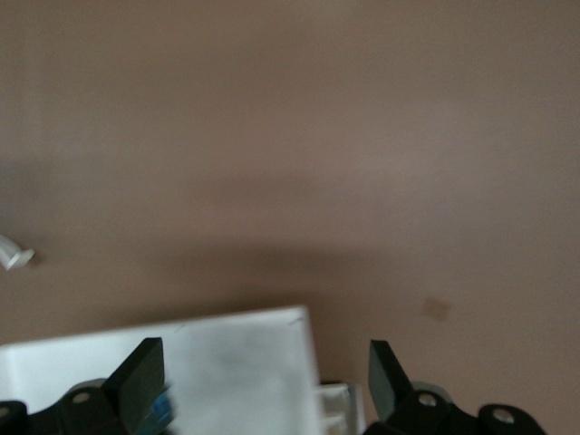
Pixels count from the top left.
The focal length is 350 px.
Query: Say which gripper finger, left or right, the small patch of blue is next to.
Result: the left finger
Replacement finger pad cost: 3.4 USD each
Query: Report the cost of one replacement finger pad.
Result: One replacement finger pad costs 3.4 USD.
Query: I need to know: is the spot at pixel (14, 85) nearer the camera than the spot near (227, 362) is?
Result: No
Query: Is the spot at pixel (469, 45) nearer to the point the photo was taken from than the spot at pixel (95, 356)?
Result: No
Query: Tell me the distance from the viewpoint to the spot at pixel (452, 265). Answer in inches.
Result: 16.7
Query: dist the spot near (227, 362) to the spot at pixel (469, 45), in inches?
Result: 17.0
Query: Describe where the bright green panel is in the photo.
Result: The large panel at the bottom is white, not bright green.
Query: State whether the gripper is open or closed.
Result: open
